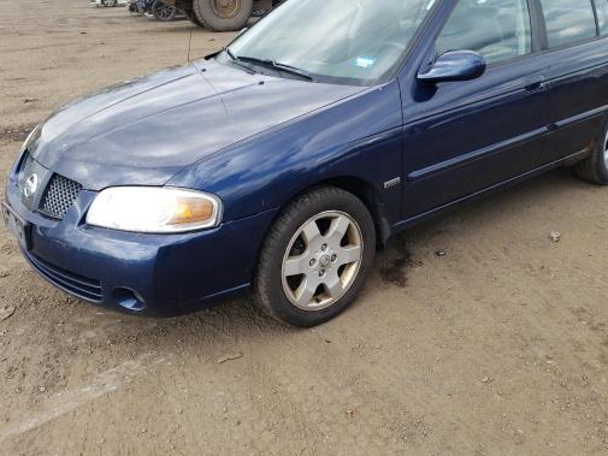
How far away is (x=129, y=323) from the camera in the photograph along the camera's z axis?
3182 millimetres

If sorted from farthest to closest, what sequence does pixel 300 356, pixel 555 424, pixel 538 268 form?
pixel 538 268, pixel 300 356, pixel 555 424

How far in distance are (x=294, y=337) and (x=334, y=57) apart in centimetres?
148

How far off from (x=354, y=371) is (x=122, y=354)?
42.3 inches

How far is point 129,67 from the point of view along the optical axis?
416 inches

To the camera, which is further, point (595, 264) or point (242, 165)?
point (595, 264)

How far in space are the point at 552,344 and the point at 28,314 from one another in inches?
101

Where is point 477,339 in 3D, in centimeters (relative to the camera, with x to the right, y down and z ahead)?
(81, 52, 293)

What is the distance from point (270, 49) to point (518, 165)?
1.65 meters

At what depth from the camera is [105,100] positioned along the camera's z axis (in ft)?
11.1

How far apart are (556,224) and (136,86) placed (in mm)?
2760

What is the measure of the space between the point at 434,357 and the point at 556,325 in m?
0.67

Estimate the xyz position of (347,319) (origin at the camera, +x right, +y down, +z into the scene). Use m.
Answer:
(0.22, 0.45, 3.14)

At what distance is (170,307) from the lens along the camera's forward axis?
8.66ft

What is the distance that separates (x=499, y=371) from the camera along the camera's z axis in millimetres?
2716

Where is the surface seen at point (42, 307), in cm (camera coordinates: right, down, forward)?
(-135, 41, 332)

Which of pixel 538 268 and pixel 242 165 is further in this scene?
pixel 538 268

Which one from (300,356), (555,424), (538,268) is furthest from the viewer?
(538,268)

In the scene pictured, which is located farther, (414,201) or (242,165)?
(414,201)

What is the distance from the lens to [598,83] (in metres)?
4.03

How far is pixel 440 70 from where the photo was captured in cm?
302

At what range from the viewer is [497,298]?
10.7ft

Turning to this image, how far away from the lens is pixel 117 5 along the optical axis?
28100 mm
